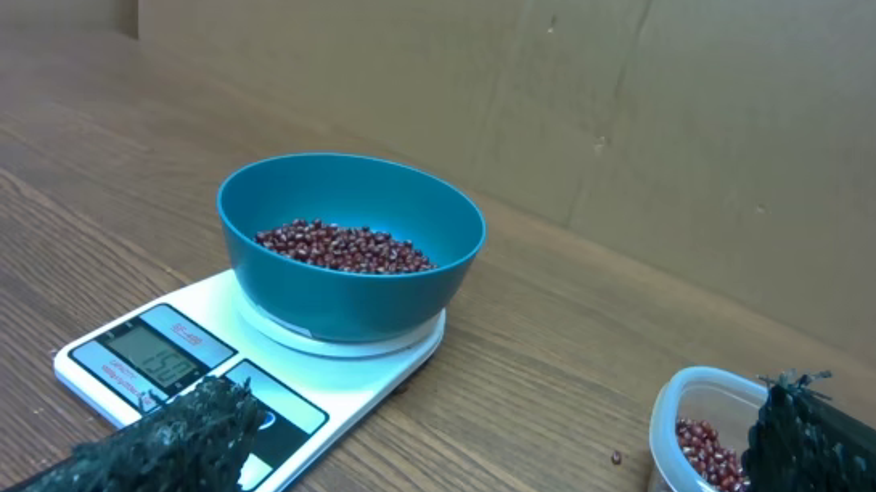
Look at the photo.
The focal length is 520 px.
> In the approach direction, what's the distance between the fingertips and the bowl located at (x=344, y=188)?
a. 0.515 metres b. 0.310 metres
b
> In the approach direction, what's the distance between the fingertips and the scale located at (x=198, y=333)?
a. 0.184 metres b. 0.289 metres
a
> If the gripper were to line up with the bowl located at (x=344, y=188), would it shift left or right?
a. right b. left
b
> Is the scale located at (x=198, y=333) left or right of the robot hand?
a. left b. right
a
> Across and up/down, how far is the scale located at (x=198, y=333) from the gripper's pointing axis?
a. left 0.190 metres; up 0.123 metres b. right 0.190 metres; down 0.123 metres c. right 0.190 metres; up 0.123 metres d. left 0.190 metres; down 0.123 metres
d
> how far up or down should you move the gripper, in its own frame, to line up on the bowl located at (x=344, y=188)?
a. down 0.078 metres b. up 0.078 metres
a
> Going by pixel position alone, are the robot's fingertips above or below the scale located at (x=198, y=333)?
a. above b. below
b
